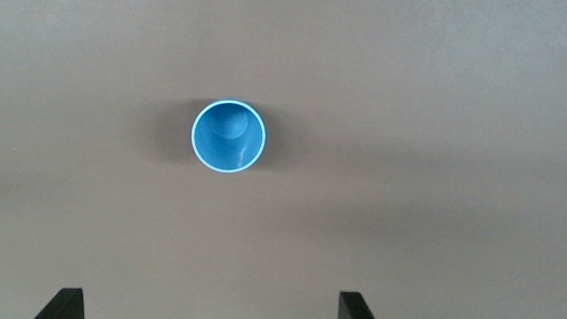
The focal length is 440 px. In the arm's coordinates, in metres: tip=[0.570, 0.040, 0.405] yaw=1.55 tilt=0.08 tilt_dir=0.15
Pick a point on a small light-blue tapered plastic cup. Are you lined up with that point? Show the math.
Small light-blue tapered plastic cup: pixel (226, 130)
Where the gripper would land: (228, 129)
Error right in the image ≈ -0.002 m
Error up in the image ≈ -0.002 m
Image right, in the arm's axes = (cos(yaw), sin(yaw)) = (cos(1.55), sin(1.55)) = (0.021, 1.000)
Image up, in the arm's axes = (-sin(yaw), cos(yaw)) = (-1.000, 0.021)
Move = error right × image right + error up × image up = -0.002 × (0.021, 1.000) + (-0.002) × (-1.000, 0.021) = (0.002, -0.002) m
New position = tip + move = (0.570, 0.040) + (0.002, -0.002) = (0.572, 0.038) m
Distance to move = √(0.002² + (-0.002)²) = 0.003 m
Lined up (within 0.02 m)? 0.003 < 0.02, so yes
